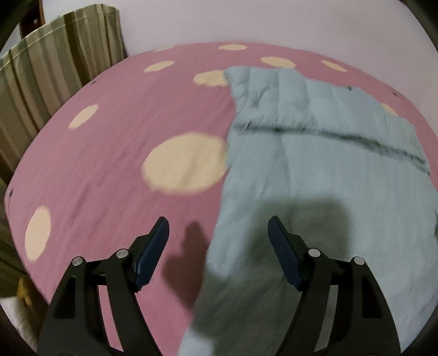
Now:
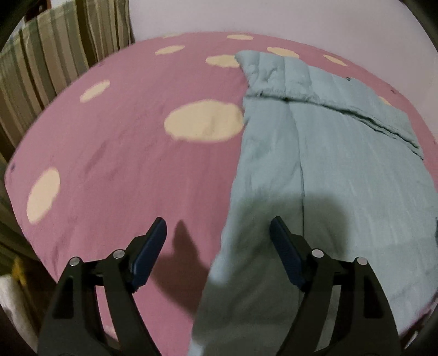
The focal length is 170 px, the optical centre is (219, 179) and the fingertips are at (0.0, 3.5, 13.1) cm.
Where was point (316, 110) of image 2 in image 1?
[312, 141]
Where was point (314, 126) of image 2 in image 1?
[308, 168]
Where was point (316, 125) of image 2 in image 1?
[311, 166]
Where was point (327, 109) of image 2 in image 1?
[325, 138]
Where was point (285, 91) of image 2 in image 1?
[277, 120]
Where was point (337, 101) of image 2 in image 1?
[339, 125]
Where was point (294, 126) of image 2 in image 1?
[285, 167]
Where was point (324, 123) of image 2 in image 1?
[321, 159]
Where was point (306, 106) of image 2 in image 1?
[301, 137]
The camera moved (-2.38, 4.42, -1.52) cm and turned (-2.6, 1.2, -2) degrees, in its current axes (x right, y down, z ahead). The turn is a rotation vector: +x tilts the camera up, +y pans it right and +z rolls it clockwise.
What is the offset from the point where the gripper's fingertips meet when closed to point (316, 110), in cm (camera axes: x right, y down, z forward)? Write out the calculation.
In image 1: (312, 141)
Lens distortion: too large to triangulate
Depth ≈ 18.4 cm
Right of the camera ≈ 12.8 cm
Down from the camera ≈ -9.1 cm
From the fingertips = (right, down, depth) - fingertips = (12.8, -9.1, 18.4) - (0.0, 3.5, 13.1) = (12.8, -12.6, 5.3) cm
If I closed now, would that point be between the fingertips? no
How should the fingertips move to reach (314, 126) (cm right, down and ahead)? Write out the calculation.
In image 1: (308, 168)
Lens distortion: too large to triangulate
Depth ≈ 16.4 cm
Right of the camera ≈ 10.7 cm
Down from the camera ≈ -5.9 cm
From the fingertips = (right, down, depth) - fingertips = (10.7, -5.9, 16.4) - (0.0, 3.5, 13.1) = (10.7, -9.4, 3.3) cm
If I closed now, would that point be between the fingertips? no
